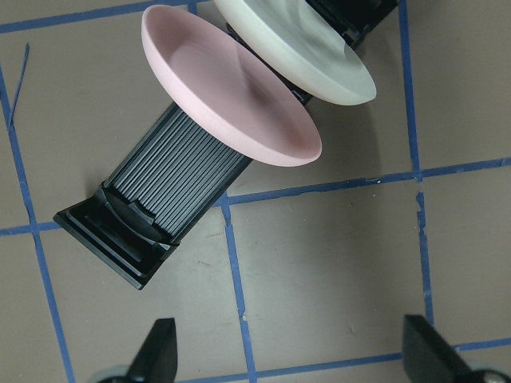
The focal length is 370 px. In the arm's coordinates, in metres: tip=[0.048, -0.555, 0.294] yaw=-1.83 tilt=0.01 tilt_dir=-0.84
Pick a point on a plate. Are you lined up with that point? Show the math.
Plate: at (219, 83)
Where the gripper would land: (268, 214)
Gap right in the image ≈ -0.048 m
Gap up in the image ≈ 0.145 m
Image right, in the arm's axes = (cos(yaw), sin(yaw)) = (cos(-1.83), sin(-1.83)) = (-0.256, -0.967)
Image up, in the arm's axes = (-sin(yaw), cos(yaw)) = (0.967, -0.256)
Move = gap right × image right + gap up × image up = -0.048 × (-0.256, -0.967) + 0.145 × (0.967, -0.256) = (0.153, 0.009) m
Goal = tip + move = (0.048, -0.555) + (0.153, 0.009) = (0.201, -0.546) m
Length of the move = √(0.153² + 0.009²) = 0.153 m
Lined up (within 0.02 m)? 0.153 ≥ 0.02, so no
